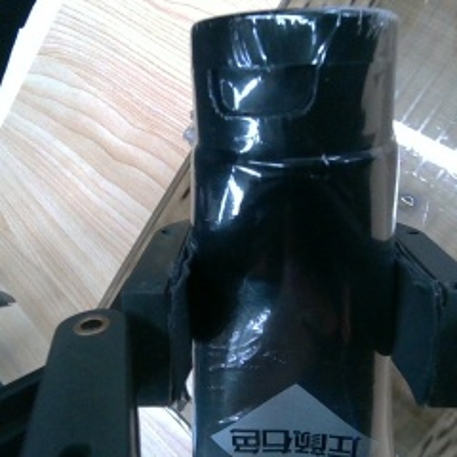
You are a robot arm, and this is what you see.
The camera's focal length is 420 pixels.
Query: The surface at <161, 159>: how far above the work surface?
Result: 0.0cm
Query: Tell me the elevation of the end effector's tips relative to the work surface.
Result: 11.8cm
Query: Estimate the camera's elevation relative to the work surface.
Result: 22.4cm
